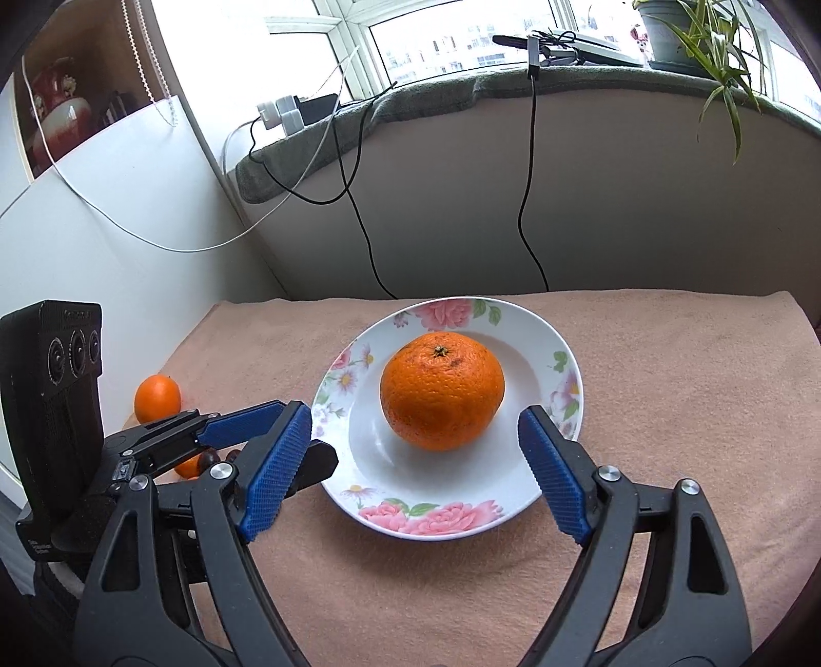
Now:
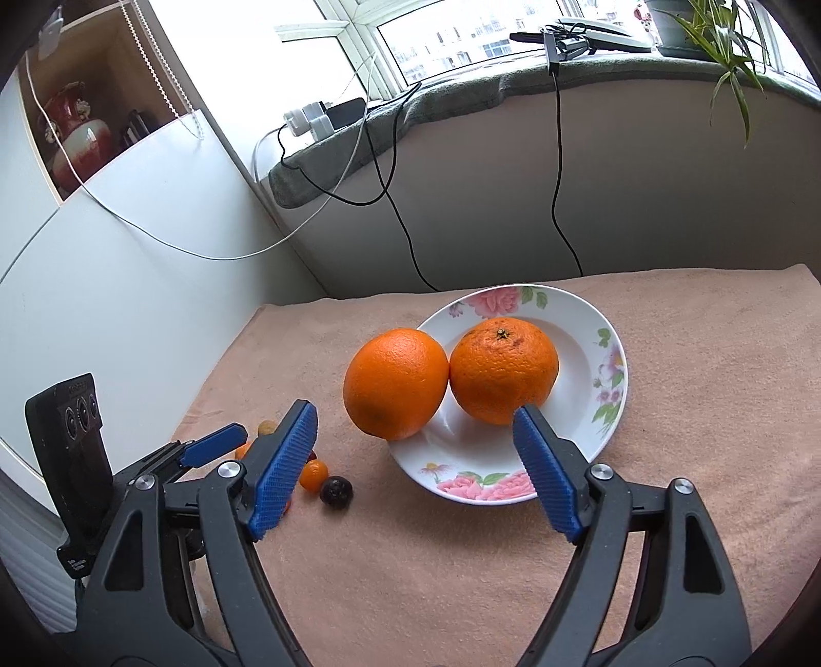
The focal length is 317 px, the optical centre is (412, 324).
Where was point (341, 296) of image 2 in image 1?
[295, 297]
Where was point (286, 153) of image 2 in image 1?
[256, 146]
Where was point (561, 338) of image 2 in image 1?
[512, 359]
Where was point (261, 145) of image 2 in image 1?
[234, 136]
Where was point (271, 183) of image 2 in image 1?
[237, 176]
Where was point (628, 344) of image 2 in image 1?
[588, 368]
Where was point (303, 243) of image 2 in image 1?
[264, 240]
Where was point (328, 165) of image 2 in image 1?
[293, 161]
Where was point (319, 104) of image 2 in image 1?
[293, 98]
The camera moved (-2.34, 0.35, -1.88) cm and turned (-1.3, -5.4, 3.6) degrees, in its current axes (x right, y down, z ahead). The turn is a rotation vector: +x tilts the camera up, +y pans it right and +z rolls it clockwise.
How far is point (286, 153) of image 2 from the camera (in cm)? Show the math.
Match in image 1: (256, 146)
Lens distortion: too large to triangulate
Estimated depth ≈ 48.9 cm
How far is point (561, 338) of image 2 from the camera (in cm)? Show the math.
Match in image 1: (512, 359)
Lens distortion: too large to triangulate
Estimated depth ≈ 22.4 cm
